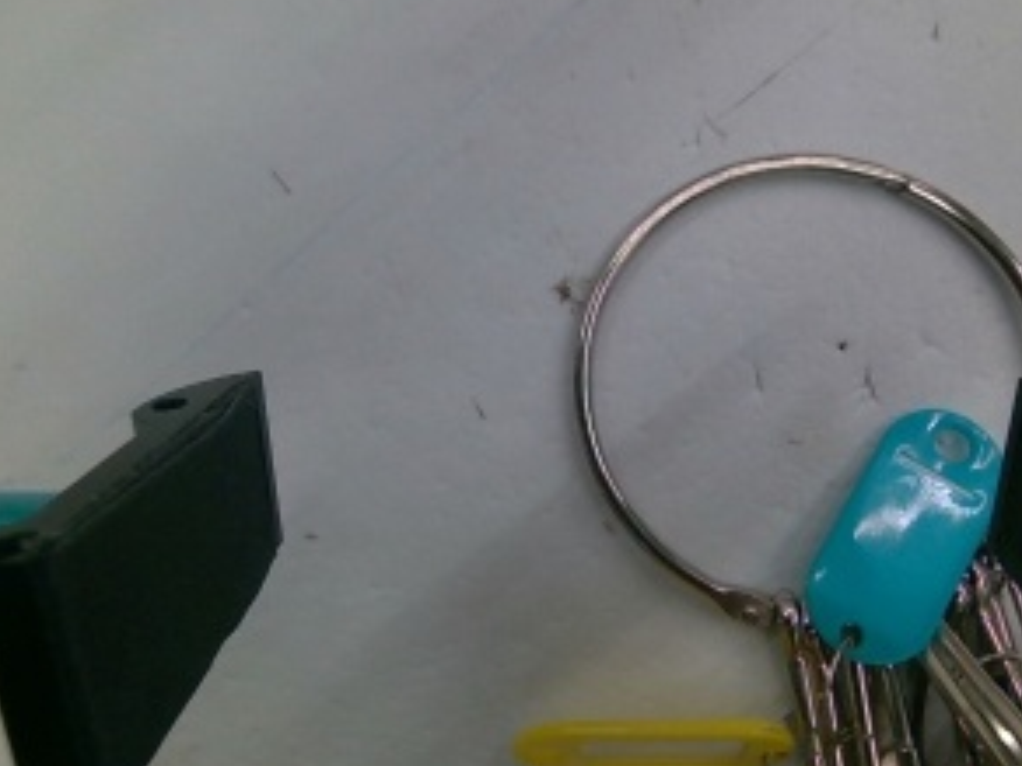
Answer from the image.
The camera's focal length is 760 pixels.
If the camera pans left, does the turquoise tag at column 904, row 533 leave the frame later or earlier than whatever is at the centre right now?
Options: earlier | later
earlier
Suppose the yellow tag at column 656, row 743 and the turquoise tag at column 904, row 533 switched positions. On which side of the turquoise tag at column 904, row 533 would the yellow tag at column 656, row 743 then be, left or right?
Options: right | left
right
